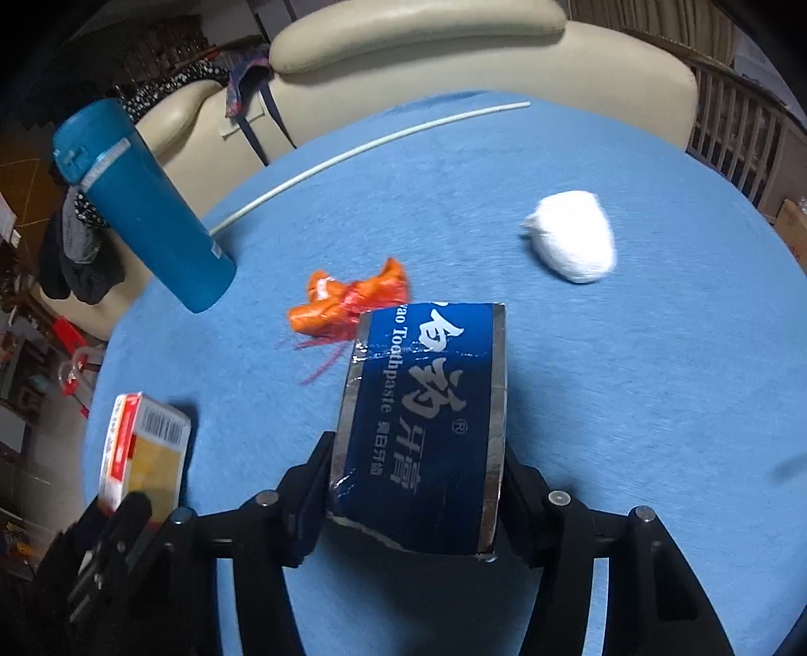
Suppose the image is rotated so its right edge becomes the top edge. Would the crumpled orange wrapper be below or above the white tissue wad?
below
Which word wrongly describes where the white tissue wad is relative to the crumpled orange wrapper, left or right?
left
